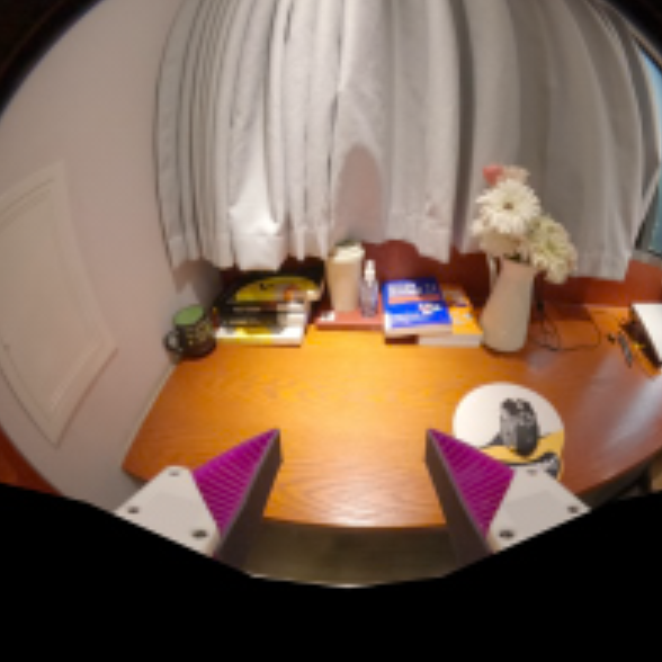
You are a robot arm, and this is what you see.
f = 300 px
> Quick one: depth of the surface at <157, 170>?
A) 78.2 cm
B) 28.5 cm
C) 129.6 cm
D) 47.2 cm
D
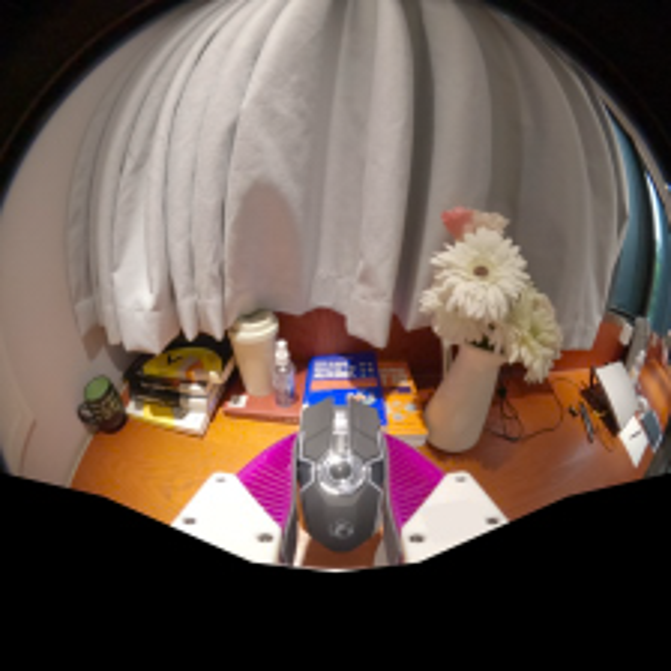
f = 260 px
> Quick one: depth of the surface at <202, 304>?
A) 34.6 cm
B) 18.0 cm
A
